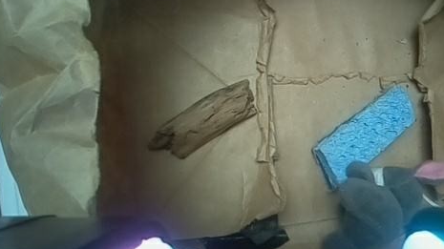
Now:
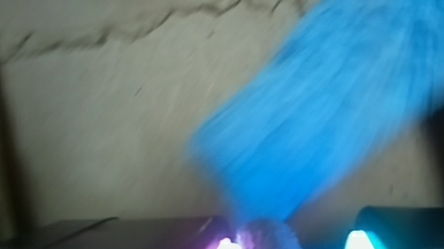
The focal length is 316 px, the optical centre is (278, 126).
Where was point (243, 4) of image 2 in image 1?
[358, 76]
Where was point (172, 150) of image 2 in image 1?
[321, 127]
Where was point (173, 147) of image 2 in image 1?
[322, 126]
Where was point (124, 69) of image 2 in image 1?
[311, 94]
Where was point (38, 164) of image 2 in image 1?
[276, 122]
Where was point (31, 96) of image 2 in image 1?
[278, 98]
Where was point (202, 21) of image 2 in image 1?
[342, 81]
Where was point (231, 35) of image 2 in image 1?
[351, 88]
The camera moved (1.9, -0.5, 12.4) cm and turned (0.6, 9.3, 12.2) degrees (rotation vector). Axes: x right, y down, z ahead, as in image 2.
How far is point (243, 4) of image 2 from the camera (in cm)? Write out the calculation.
Match in image 1: (358, 76)
Lens distortion: small
With the camera's turn undone = (358, 76) rotated by (-0.6, -9.3, -12.2) degrees = (294, 71)
Parallax in y = 71 - 4 = 67 px
Pixels from centre = 71 - 126 = -55 px
Depth = (focal length * move down - pixels from centre * move ahead) / parallax = (316 * (-0.5) - (-55) * 12.4) / 67 = (-158 - (-682)) / 67 = 524 / 67 = 7.8 cm
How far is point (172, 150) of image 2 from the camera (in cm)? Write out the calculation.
Match in image 1: (321, 127)
Lens distortion: small
With the camera's turn undone = (321, 127) rotated by (-0.6, -9.3, -12.2) degrees = (269, 127)
Parallax in x = 269 - 172 = 97 px
Pixels from centre = 269 - 278 = -9 px
Depth = (focal length * move right - pixels from centre * move ahead) / parallax = (316 * 1.9 - (-9) * 12.4) / 97 = (600.4 - (-111.6)) / 97 = 712 / 97 = 7.3 cm
